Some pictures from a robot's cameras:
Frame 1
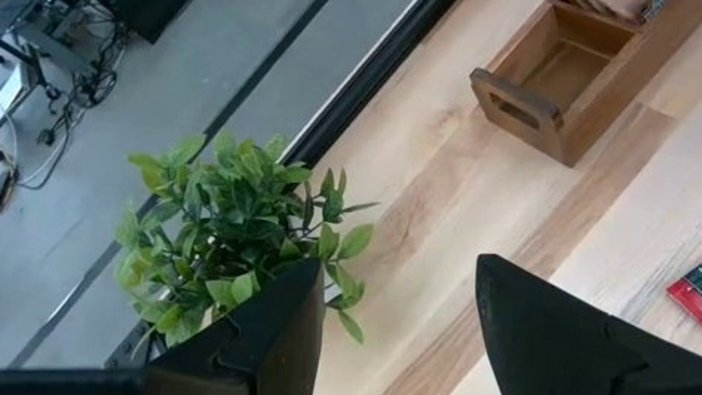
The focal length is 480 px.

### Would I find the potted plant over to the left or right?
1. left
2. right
1.

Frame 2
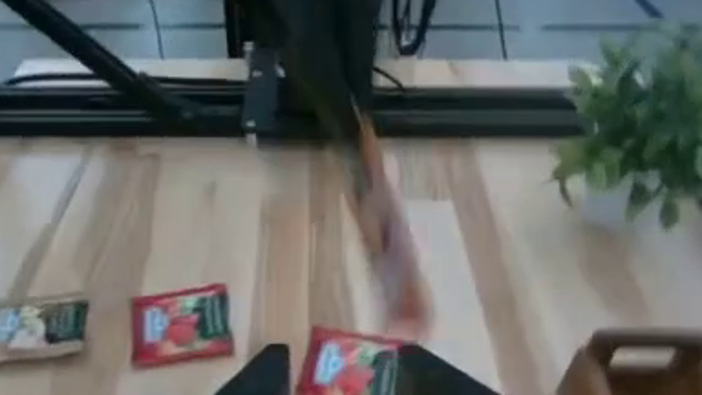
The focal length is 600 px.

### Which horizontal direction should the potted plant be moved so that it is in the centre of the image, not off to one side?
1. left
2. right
1.

